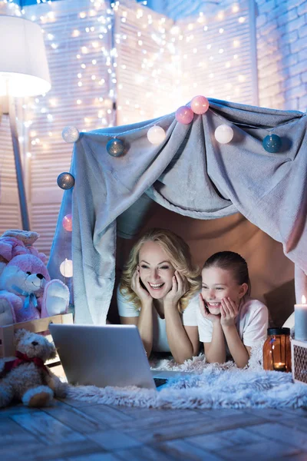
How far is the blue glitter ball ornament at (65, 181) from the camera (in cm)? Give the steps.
Edges: (65, 171), (65, 190)
True size ≈ 7.2 cm
Size in pixels = 190 − 171 = 19 px
Focal length ≈ 540 px
Depth = focal length × true size ÷ size in pixels = 540 × 7.2 ÷ 19 = 204.6 cm
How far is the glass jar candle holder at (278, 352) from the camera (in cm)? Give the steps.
Edges: (277, 327), (277, 371)
True size ≈ 14.1 cm
Size in pixels = 371 − 327 = 44 px
Depth = focal length × true size ÷ size in pixels = 540 × 14.1 ÷ 44 = 173.0 cm
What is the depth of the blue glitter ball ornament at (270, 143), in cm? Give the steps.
Edges: (262, 143), (281, 143)
True size ≈ 6.3 cm
Size in pixels = 281 − 262 = 19 px
Depth = focal length × true size ÷ size in pixels = 540 × 6.3 ÷ 19 = 179.1 cm
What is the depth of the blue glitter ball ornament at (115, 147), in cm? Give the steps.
Edges: (115, 137), (115, 157)
True size ≈ 7.4 cm
Size in pixels = 157 − 137 = 20 px
Depth = focal length × true size ÷ size in pixels = 540 × 7.4 ÷ 20 = 199.8 cm
